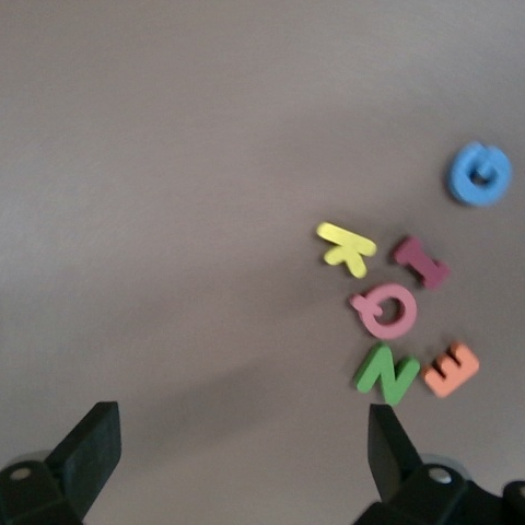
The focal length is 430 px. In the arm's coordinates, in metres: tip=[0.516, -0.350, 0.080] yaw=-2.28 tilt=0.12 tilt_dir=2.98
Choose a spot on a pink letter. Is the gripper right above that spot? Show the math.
Pink letter: at (368, 305)
Going straight down, the gripper lands at: (243, 344)
Offset right in the image ≈ 0.071 m
Offset up in the image ≈ 0.024 m
Image right, in the arm's axes = (cos(yaw), sin(yaw)) = (cos(-2.28), sin(-2.28)) = (-0.651, -0.759)
Image up, in the arm's axes = (-sin(yaw), cos(yaw)) = (0.759, -0.651)
Move = offset right * image right + offset up * image up = 0.071 * (-0.651, -0.759) + 0.024 * (0.759, -0.651) = (-0.028, -0.070) m
New position = tip + move = (0.516, -0.350) + (-0.028, -0.070) = (0.488, -0.420) m
Length of the move = sqrt((-0.028)^2 + (-0.070)^2) = 0.075 m
Lined up (within 0.02 m)? 0.075 >= 0.02, so no
